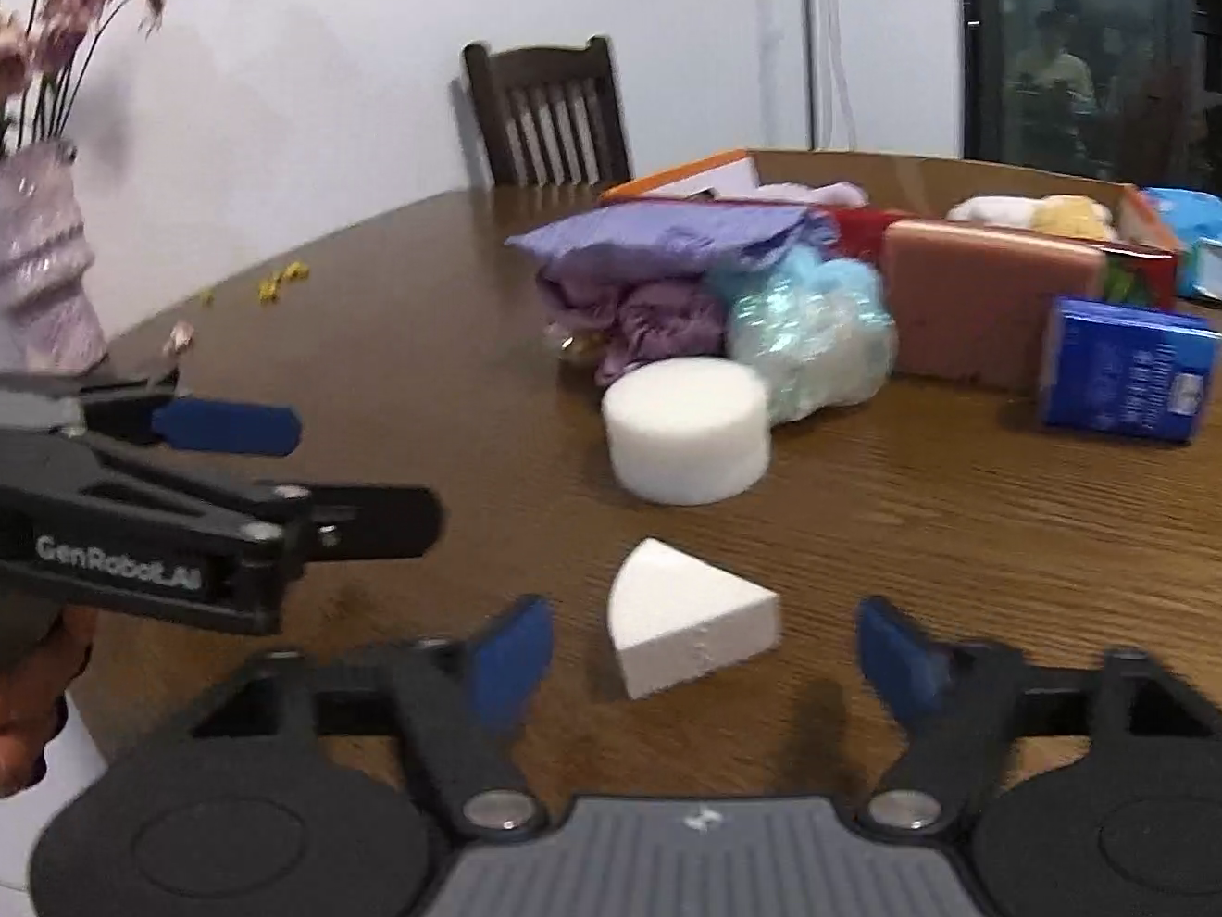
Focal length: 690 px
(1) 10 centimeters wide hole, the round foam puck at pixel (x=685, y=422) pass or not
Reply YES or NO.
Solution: YES
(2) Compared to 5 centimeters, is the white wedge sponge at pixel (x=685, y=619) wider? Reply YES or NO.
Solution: NO
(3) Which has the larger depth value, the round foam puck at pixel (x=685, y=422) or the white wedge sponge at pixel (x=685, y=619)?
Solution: The round foam puck
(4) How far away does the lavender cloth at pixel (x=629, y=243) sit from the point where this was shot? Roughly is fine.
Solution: 29 centimeters
